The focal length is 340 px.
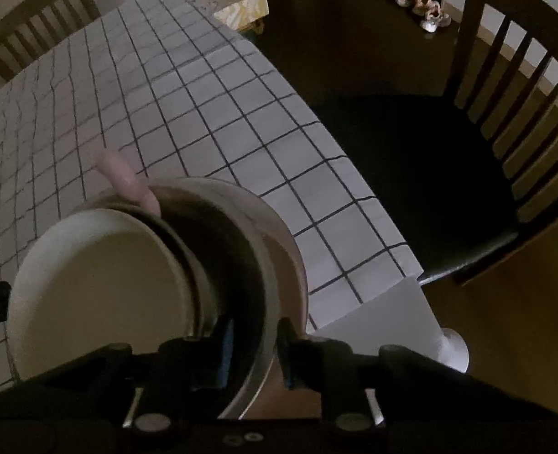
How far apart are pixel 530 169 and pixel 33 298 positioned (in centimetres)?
76.0

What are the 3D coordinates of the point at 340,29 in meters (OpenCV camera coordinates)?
(0.326, -1.006, 1.511)

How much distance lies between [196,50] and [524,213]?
0.662 m

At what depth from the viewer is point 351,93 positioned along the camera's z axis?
1311mm

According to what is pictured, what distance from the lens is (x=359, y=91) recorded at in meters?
1.315

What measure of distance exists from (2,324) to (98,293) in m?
0.249

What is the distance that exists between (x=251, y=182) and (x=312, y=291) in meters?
0.111

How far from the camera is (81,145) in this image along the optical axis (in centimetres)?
35.8

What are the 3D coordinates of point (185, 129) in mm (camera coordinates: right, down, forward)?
(-96, -104, 337)

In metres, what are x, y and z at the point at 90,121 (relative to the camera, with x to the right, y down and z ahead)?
(-0.239, -0.140, 0.374)

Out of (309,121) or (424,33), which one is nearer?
(309,121)

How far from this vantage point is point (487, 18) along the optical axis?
4.120 feet

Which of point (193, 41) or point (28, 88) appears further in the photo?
point (28, 88)

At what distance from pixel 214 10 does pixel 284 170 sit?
1054 mm

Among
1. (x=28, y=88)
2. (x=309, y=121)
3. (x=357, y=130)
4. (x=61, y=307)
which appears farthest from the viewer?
(x=357, y=130)

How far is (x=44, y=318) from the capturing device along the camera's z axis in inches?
5.69

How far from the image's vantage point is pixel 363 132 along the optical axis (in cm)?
67.7

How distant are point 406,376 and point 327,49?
1.646 metres

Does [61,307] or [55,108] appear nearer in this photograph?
[61,307]

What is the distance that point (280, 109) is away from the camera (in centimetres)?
32.9

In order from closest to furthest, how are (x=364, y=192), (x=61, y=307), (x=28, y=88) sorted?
(x=61, y=307) → (x=364, y=192) → (x=28, y=88)

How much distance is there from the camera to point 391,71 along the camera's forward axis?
134.9 cm

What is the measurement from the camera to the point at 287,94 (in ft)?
1.109
